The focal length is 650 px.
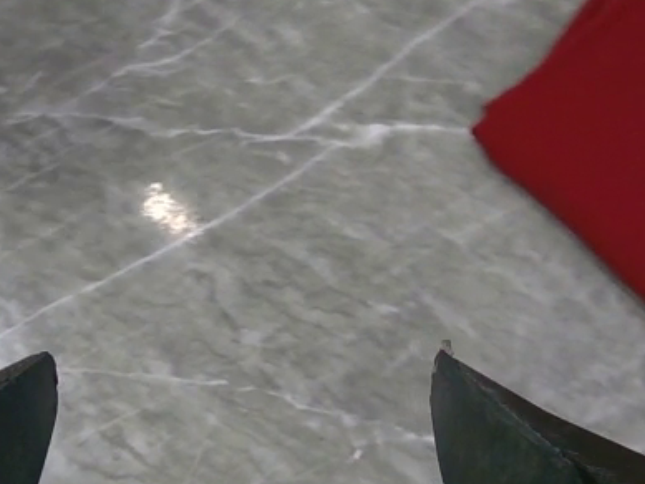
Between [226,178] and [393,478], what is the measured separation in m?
0.20

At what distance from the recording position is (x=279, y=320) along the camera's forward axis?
37.0 cm

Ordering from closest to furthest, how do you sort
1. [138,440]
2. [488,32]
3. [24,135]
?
[138,440]
[24,135]
[488,32]

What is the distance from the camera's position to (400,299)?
379 mm

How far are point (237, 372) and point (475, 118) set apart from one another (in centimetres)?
20.4

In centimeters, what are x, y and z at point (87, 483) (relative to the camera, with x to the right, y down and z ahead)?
(-13.0, 13.4, 34.3)

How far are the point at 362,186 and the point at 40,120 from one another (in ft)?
0.63

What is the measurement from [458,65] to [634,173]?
0.12 m

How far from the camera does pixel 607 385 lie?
1.256 ft

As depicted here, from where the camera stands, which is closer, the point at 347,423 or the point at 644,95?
the point at 347,423

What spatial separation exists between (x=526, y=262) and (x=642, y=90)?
115mm

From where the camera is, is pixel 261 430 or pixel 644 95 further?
pixel 644 95

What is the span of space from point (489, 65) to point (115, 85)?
0.22m

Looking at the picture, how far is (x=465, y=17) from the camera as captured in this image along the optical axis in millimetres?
413

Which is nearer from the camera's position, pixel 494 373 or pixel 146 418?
pixel 146 418

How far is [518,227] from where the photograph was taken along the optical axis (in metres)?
0.39

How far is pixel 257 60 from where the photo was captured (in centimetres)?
39.5

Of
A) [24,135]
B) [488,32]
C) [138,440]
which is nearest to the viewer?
[138,440]

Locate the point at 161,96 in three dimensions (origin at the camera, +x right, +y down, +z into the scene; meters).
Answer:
(-0.095, -0.086, 0.385)

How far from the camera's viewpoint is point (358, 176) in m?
0.39

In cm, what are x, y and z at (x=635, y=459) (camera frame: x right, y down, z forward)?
(4.1, 2.9, 8.8)

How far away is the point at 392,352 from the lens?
0.37 m

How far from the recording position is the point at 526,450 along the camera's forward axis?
9.4 cm
